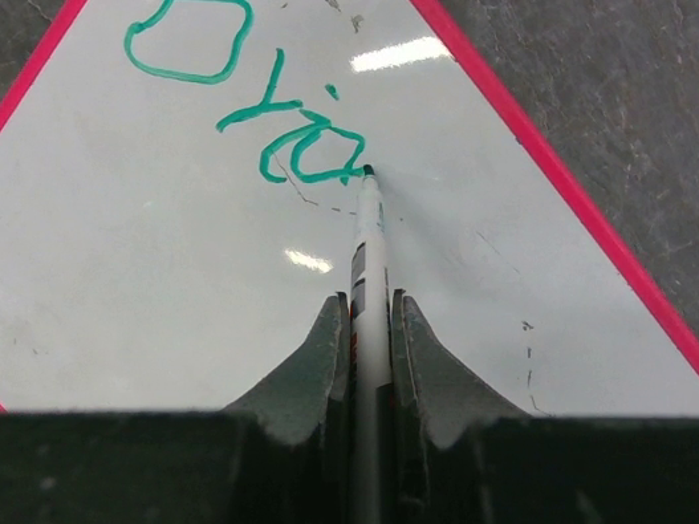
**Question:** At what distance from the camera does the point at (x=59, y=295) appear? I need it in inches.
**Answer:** 10.3 inches

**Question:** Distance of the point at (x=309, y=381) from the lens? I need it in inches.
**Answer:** 3.4 inches

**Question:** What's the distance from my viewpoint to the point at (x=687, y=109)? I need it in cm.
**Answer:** 41.8 centimetres

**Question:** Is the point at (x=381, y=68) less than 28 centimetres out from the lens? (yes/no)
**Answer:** Yes

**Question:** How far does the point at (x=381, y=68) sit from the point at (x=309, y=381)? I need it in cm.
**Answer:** 11.5 centimetres

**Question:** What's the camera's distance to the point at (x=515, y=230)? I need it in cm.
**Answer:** 17.9 centimetres

